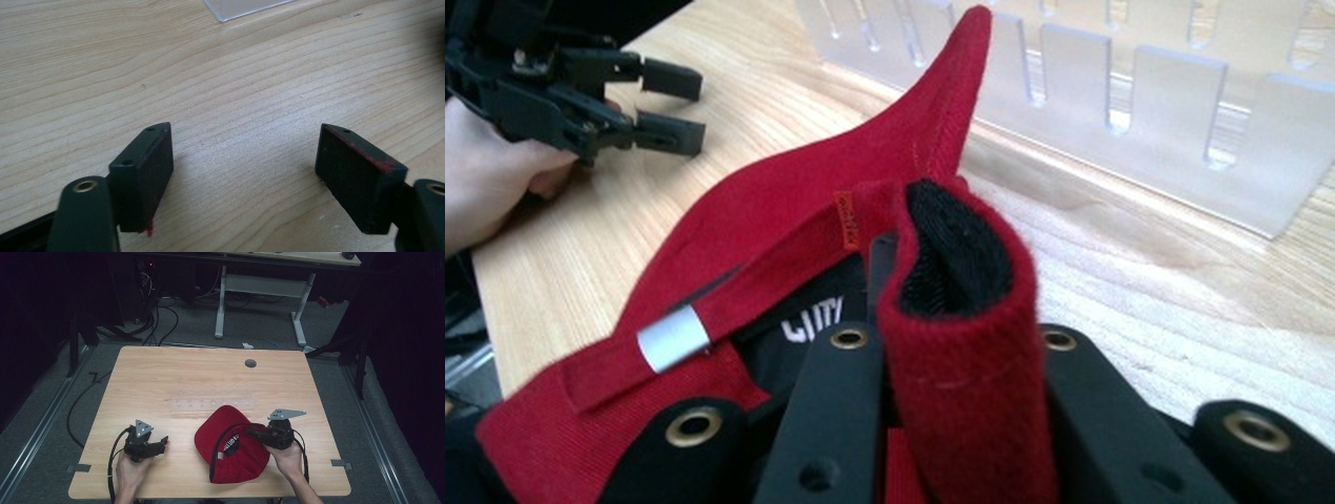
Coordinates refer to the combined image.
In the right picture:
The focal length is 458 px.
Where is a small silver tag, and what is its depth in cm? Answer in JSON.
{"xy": [672, 339], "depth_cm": 19.0}
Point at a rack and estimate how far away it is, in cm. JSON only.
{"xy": [1159, 106], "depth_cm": 16.6}
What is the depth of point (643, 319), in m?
0.218
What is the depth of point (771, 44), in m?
0.375
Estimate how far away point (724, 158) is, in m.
0.302
